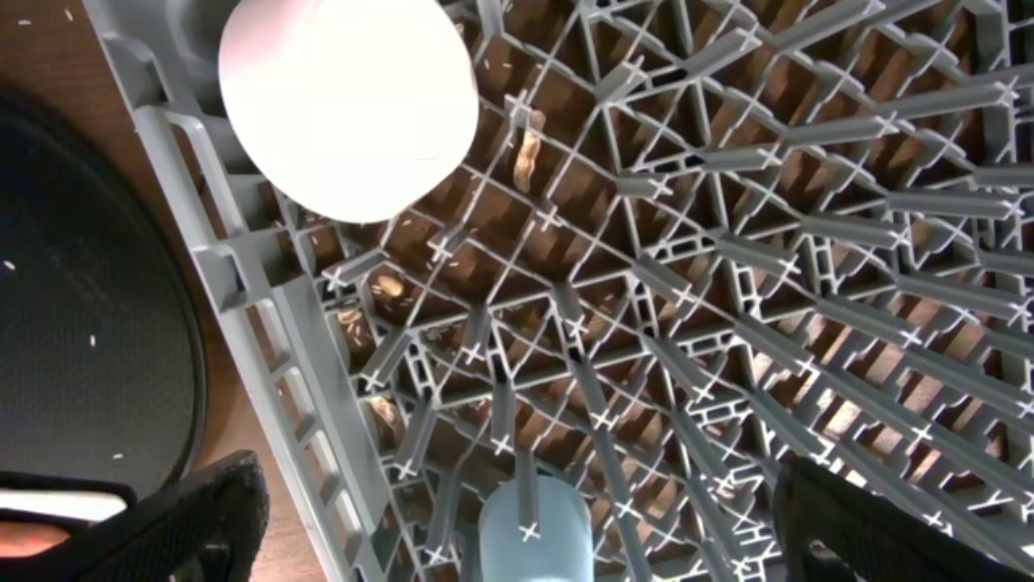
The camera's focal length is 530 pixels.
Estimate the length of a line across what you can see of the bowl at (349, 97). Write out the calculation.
Real span ≈ 11.2 cm
Opposite edges: (226, 112), (479, 112)
Span in the image = 479 − 226 = 253 px
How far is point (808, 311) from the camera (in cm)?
33.4
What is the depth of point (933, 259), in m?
0.334
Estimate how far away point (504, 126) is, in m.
0.318
